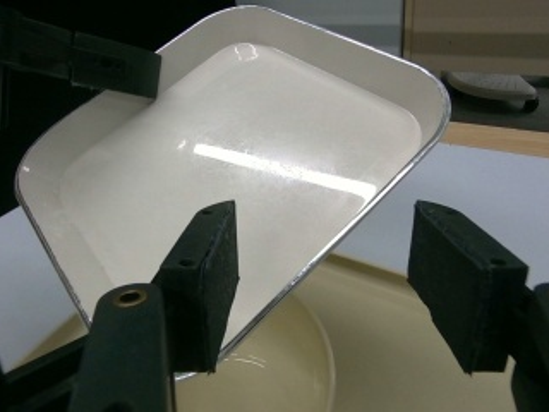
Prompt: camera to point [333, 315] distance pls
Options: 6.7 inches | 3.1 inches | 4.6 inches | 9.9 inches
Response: 9.9 inches

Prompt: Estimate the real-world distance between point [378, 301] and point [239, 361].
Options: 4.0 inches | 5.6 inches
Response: 4.0 inches

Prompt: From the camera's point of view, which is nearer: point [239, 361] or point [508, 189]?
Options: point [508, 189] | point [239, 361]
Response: point [239, 361]

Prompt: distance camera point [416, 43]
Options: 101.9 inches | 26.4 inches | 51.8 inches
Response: 51.8 inches

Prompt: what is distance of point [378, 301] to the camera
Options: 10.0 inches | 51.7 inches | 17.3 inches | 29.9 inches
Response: 10.0 inches

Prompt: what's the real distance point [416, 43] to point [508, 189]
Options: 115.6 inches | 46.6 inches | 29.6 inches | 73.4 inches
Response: 46.6 inches

